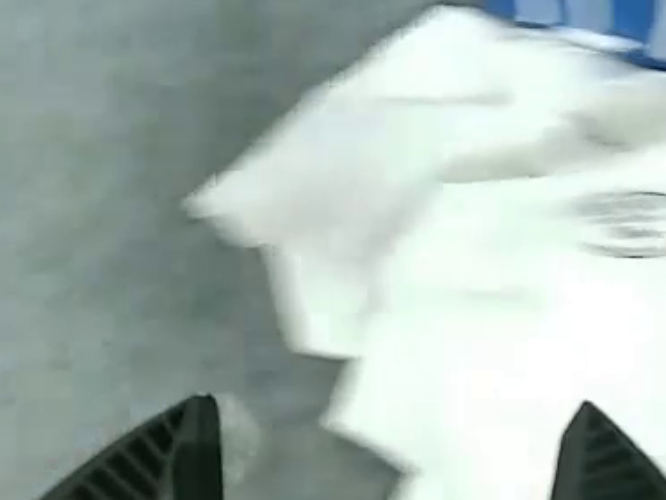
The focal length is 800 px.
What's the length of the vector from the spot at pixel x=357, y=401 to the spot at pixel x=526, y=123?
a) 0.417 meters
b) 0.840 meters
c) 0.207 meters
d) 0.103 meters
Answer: d
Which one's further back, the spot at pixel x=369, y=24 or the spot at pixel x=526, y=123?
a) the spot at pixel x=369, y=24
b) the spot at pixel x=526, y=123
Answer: a
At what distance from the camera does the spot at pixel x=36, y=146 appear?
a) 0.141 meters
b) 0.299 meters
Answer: b
